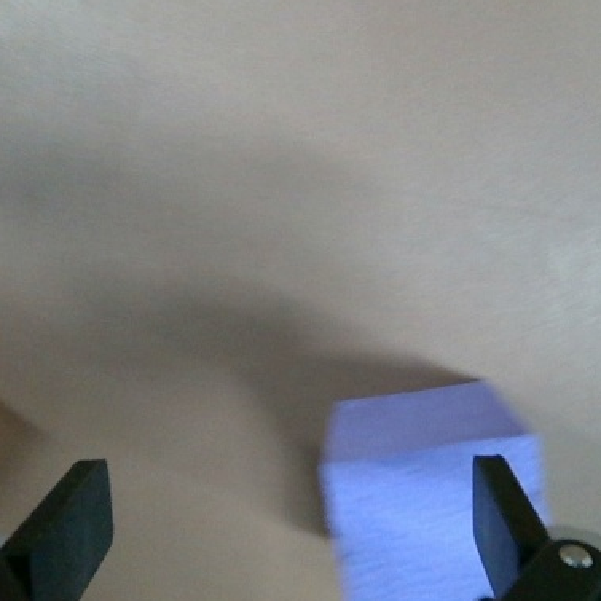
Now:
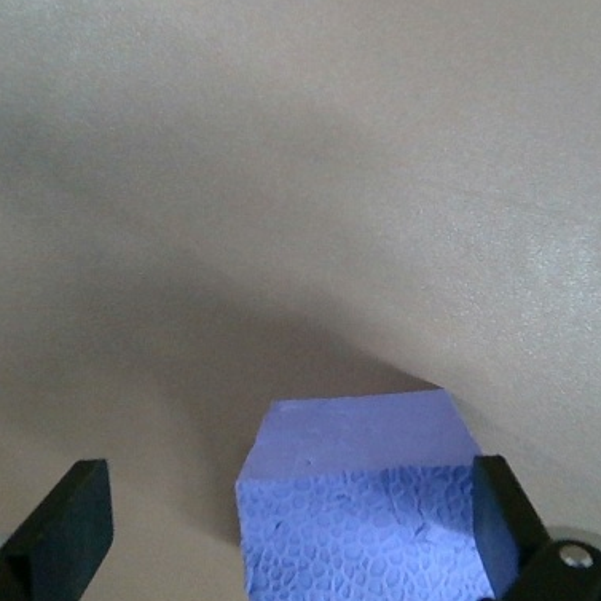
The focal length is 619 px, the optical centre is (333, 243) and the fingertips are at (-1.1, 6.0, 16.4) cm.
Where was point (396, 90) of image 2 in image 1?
[422, 123]
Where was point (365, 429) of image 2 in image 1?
[420, 417]
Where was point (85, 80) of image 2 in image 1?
[155, 135]
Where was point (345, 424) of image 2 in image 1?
[402, 415]
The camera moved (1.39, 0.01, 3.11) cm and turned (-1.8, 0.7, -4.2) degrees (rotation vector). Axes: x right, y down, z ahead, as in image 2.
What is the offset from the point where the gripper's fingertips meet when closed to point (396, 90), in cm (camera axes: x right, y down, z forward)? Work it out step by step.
Match in image 1: (422, 123)
Lens distortion: small
With the camera's turn undone = (422, 123) rotated by (1.8, -0.7, 4.2) degrees = (424, 110)
Shift in x = 424 - 396 = 28 px
Pixels from centre = 424 - 333 = 91 px
Depth = (focal length · move right - pixels from centre · move ahead) / shift = (619 · 1.39 - 91 · 3.11) / 28 = (860.41 - 283.01) / 28 = 577.4 / 28 = 20.6 cm
Right of the camera = (x - centre x) · depth / focal length = (396 - 333) · 20.6 / 619 = 2.1 cm
Down from the camera = (y - centre y) · depth / focal length = (90 - 243) · 20.6 / 619 = -5.1 cm
From the fingertips = (right, down, depth) - fingertips = (2.1, -5.1, 20.6) - (-1.1, 6.0, 16.4) = (3.2, -11.1, 4.2) cm
Between the fingers? no
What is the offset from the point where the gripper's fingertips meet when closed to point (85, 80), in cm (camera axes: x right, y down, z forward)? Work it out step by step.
Match in image 1: (155, 135)
Lens distortion: small
With the camera's turn undone = (155, 135) rotated by (1.8, -0.7, 4.2) degrees = (155, 101)
Shift in x = 155 - 85 = 70 px
Pixels from centre = 155 - 333 = -178 px
Depth = (focal length · move right - pixels from centre · move ahead) / shift = (619 · 1.39 - (-178) · 3.11) / 70 = (860.41 - (-553.58)) / 70 = 1413.99 / 70 = 20.2 cm
Right of the camera = (x - centre x) · depth / focal length = (85 - 333) · 20.2 / 619 = -8.1 cm
Down from the camera = (y - centre y) · depth / focal length = (80 - 243) · 20.2 / 619 = -5.3 cm
From the fingertips = (right, down, depth) - fingertips = (-8.1, -5.3, 20.2) - (-1.1, 6.0, 16.4) = (-7.0, -11.3, 3.8) cm
Between the fingers? no
